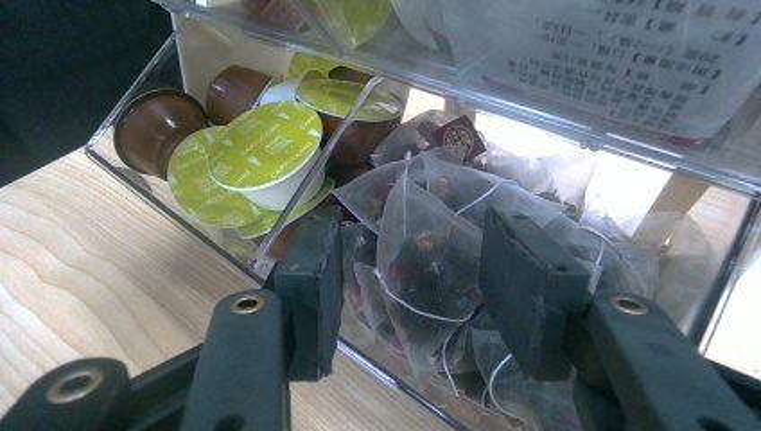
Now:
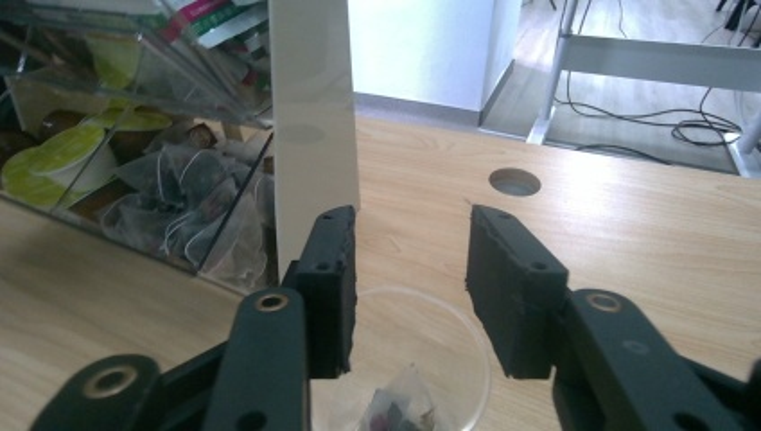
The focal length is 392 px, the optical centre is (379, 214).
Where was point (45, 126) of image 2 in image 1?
[215, 90]
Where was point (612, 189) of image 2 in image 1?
out of view
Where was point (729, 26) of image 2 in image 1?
out of view
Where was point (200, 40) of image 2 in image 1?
out of view
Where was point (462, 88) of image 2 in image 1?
hidden
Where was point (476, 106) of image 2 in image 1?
hidden
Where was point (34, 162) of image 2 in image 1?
[218, 162]
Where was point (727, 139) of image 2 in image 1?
out of view
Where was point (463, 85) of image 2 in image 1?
hidden
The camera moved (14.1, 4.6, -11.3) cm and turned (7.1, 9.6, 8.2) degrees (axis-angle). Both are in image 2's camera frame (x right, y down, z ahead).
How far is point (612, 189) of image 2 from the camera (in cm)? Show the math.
Same point in image 1: out of view, so can't triangulate
Depth ≈ 37.4 cm
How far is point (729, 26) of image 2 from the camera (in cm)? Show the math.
Same point in image 1: out of view, so can't triangulate
Depth ≈ 277.7 cm
